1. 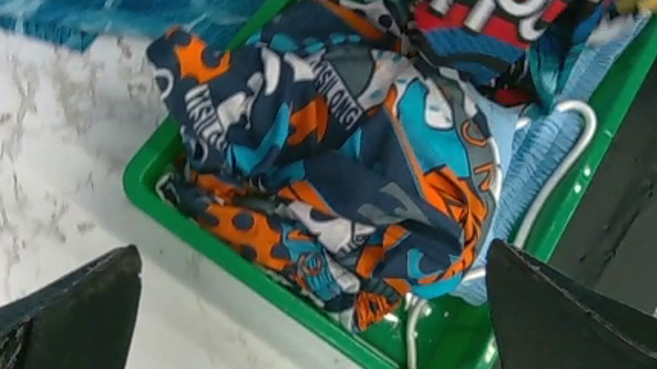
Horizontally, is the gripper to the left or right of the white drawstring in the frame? left
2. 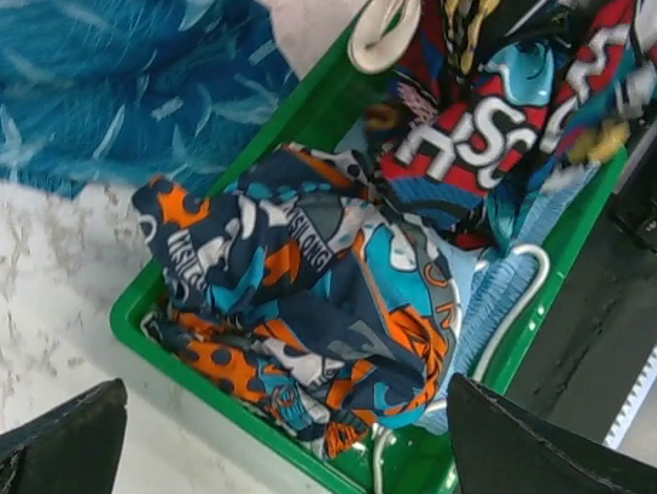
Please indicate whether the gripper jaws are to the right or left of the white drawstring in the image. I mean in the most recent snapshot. left
